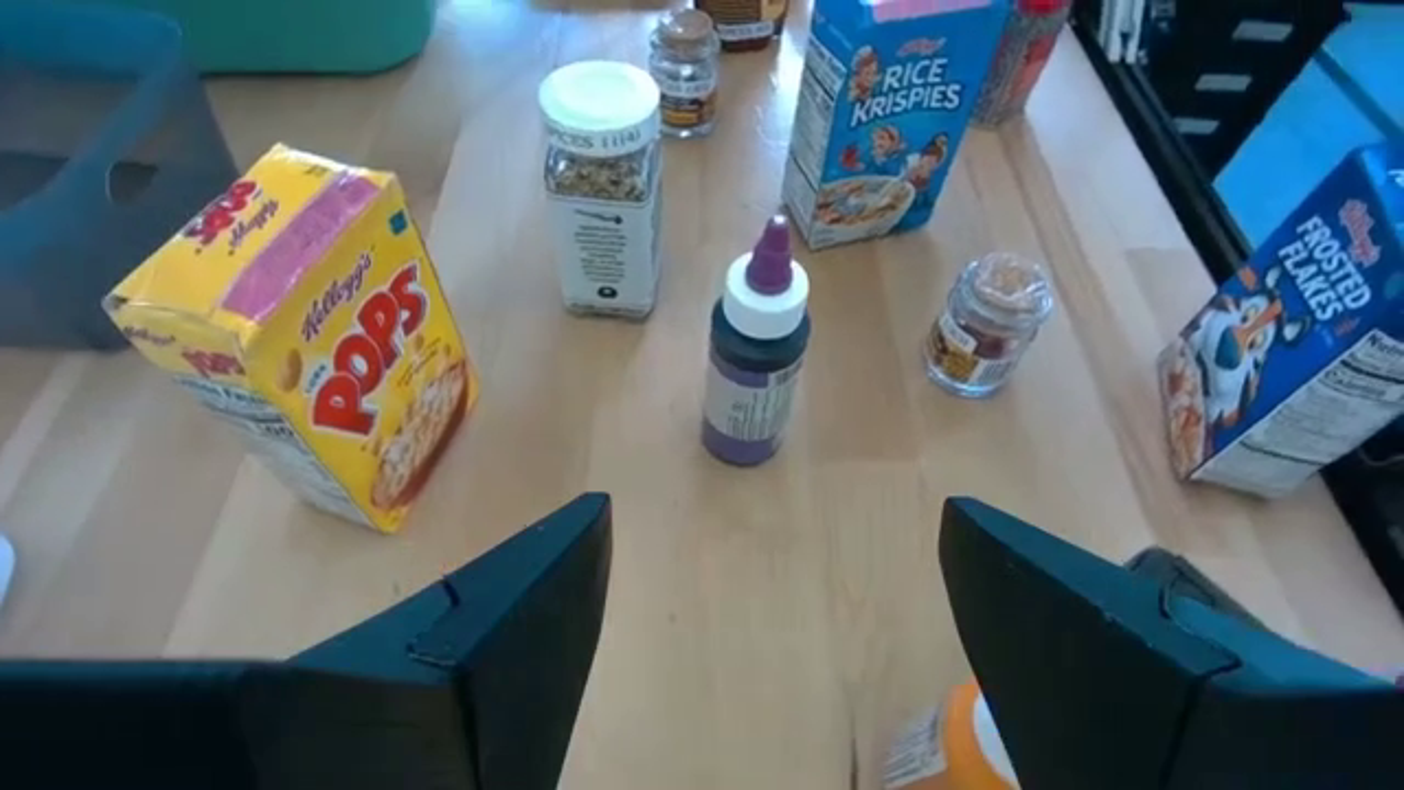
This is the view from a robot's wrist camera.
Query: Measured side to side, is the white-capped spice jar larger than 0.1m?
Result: nope
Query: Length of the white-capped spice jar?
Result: around 0.109m
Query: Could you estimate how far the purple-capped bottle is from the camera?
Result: around 0.244m
